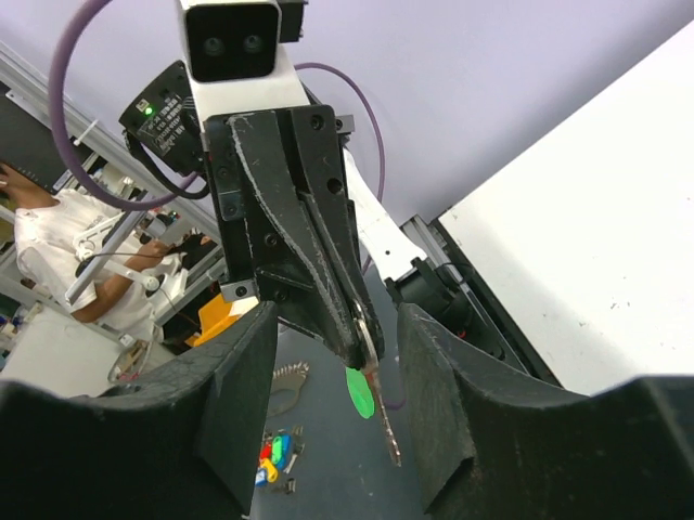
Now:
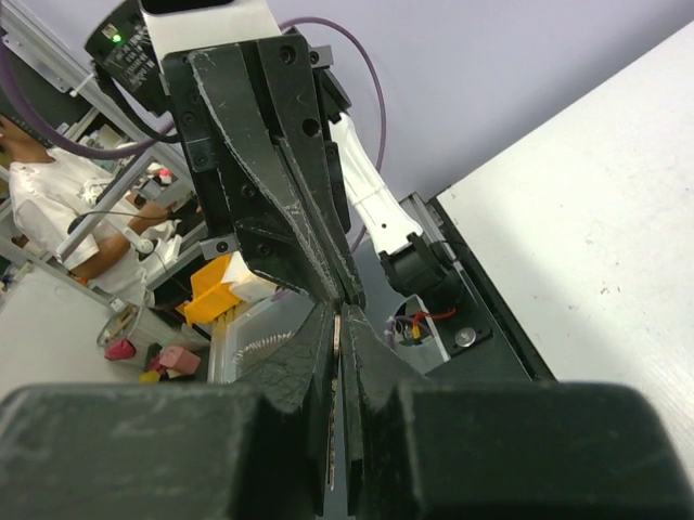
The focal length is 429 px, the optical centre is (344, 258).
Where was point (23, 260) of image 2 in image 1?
[32, 301]
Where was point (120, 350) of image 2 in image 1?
hidden
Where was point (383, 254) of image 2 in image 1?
[388, 280]
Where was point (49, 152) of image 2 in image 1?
[54, 196]
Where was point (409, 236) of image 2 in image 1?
[413, 261]
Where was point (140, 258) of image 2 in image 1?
[147, 294]
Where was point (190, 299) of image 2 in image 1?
[199, 331]
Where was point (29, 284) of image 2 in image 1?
[39, 324]
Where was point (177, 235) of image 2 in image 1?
[183, 269]
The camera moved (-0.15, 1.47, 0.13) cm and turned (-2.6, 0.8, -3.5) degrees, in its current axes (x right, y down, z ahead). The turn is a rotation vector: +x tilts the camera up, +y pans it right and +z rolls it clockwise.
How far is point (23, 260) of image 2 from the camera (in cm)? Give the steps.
In image 1: (32, 301)
Lens distortion: small
Corrected for the turn = (32, 301) rotated by (2.6, -0.8, 3.5) degrees = (22, 262)
Shift in y = 262 - 260 = 2 px, too small to triangulate
Estimated depth ~ 262.8 cm
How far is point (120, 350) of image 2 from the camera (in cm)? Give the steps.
In image 1: hidden, so can't triangulate
Estimated depth ~ 253.0 cm
